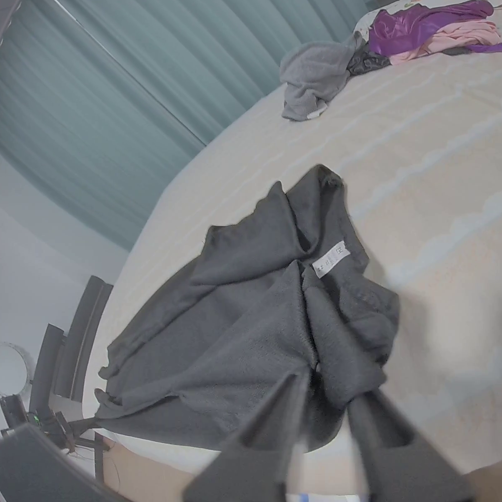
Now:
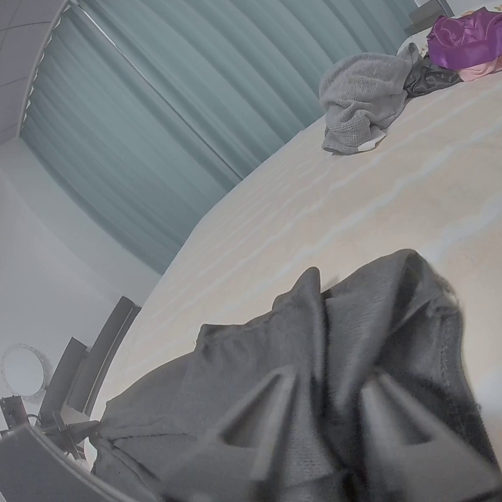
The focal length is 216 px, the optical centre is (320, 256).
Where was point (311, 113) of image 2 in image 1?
[271, 80]
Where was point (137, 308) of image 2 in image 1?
[108, 285]
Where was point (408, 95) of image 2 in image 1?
[350, 74]
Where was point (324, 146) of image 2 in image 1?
[283, 115]
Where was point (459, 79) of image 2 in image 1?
[389, 63]
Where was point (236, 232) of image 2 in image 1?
[214, 185]
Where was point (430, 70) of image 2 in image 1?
[368, 55]
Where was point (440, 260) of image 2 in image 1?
[339, 171]
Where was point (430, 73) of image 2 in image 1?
[368, 57]
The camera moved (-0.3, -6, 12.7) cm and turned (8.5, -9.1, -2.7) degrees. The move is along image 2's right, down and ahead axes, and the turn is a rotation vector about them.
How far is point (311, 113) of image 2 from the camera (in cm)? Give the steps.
Match in image 1: (271, 80)
Lens distortion: too large to triangulate
Depth by eye ≈ 124.8 cm
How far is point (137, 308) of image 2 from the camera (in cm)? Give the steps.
Match in image 1: (108, 285)
Lens distortion: too large to triangulate
Depth by eye ≈ 178.0 cm
